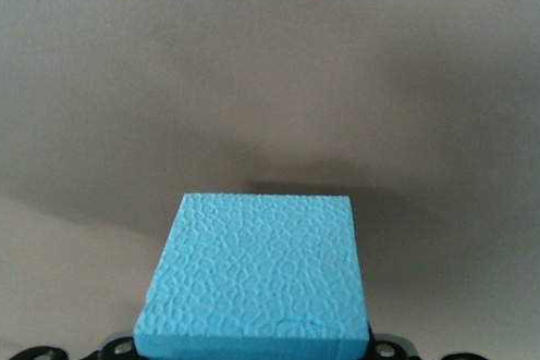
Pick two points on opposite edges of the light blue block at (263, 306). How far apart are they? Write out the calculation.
Actual size ~ 5.6 cm
Opposite edges: (144, 306), (364, 306)
Size in the image = 364 - 144 = 220 px
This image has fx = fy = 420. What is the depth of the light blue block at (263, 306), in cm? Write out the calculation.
Depth = focal length * actual size / size in the image = 420 * 5.6 / 220 = 10.7 cm
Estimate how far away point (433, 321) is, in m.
0.211
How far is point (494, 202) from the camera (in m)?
0.171
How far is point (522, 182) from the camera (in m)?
0.165
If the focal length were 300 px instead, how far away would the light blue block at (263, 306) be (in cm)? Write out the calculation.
Depth = focal length * actual size / size in the image = 300 * 5.6 / 220 = 7.6 cm
